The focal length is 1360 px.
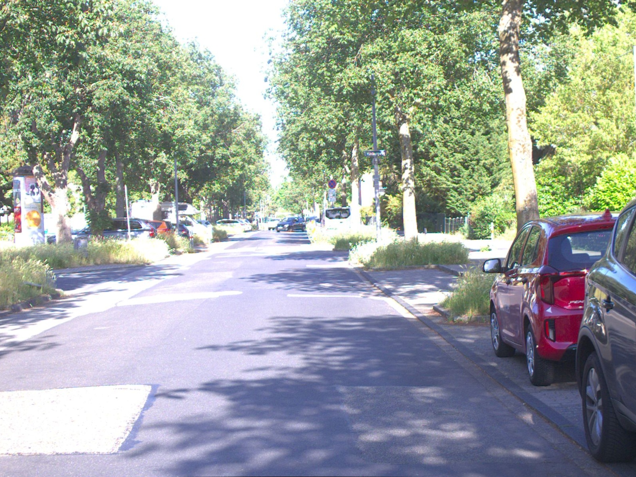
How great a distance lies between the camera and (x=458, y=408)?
10904mm

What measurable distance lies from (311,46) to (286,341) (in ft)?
82.0

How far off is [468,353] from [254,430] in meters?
6.08

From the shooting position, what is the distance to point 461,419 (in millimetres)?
10296

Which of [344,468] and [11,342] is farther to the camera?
[11,342]

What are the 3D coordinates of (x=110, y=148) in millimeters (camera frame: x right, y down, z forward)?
(-8870, -3825, 58019)

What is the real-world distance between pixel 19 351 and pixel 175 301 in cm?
857

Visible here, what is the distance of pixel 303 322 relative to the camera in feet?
64.0

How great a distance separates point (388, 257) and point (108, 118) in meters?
16.9

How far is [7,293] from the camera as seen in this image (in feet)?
85.1

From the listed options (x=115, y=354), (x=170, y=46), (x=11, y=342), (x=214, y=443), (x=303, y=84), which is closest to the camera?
(x=214, y=443)

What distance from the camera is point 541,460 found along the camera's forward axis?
28.0ft

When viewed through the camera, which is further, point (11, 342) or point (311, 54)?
point (311, 54)

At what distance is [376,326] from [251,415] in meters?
8.44

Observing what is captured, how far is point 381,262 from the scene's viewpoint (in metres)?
38.0

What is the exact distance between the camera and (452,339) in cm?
1689

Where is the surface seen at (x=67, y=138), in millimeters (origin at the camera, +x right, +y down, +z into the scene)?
(-9454, -3743, 51174)

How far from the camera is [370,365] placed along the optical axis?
13908 mm

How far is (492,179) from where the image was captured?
2958 inches

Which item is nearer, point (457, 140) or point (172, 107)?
point (172, 107)

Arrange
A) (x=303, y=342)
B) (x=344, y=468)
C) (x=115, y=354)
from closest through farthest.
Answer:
(x=344, y=468), (x=115, y=354), (x=303, y=342)

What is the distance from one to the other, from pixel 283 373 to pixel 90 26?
544 inches

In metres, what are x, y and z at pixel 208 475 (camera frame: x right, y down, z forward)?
(-0.65, 1.39, 8.02)
